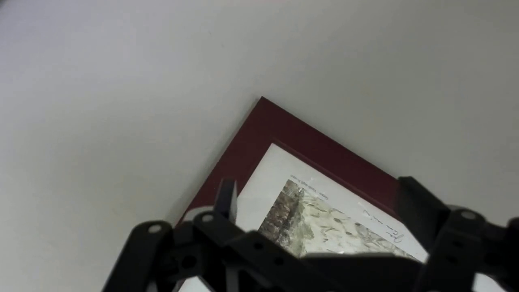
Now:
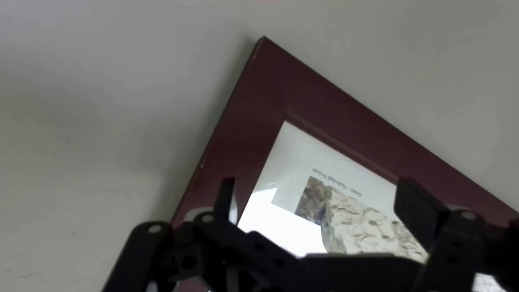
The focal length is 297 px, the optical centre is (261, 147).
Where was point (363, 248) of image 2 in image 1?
[328, 237]
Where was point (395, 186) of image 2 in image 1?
[357, 196]
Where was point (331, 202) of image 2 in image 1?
[303, 199]
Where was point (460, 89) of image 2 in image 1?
[420, 132]
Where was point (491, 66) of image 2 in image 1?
[451, 116]
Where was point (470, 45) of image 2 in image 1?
[427, 100]
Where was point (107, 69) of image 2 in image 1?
[180, 112]
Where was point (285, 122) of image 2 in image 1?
[272, 144]
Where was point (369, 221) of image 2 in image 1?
[334, 218]
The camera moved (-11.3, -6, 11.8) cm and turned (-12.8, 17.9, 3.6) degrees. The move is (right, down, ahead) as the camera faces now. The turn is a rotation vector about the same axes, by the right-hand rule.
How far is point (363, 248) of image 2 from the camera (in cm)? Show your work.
Same point in image 1: (328, 237)
Lens distortion: small
Corrected for the turn = (328, 237) rotated by (12.8, -17.9, -3.6) degrees = (236, 165)
Parallax in x = 236 − 363 = -127 px
Pixels from centre = 236 − 261 = -25 px
Depth = (focal length × move right − pixels from centre × move ahead) ÷ parallax = (297 × (-11.3) − (-25) × 11.8) ÷ (-127) = (-3356.1 − (-295)) ÷ (-127) = -3061.1 ÷ (-127) = 24.1 cm
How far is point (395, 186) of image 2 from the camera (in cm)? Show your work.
Same point in image 1: (357, 196)
Lens distortion: small
Corrected for the turn = (357, 196) rotated by (12.8, -17.9, -3.6) degrees = (261, 125)
Parallax in x = 261 − 395 = -134 px
Pixels from centre = 261 − 261 = 0 px
Depth = (focal length × move right − pixels from centre × move ahead) ÷ parallax = (297 × (-11.3) − 0 × 11.8) ÷ (-134) = (-3356.1 − 0) ÷ (-134) = -3356.1 ÷ (-134) = 25.0 cm
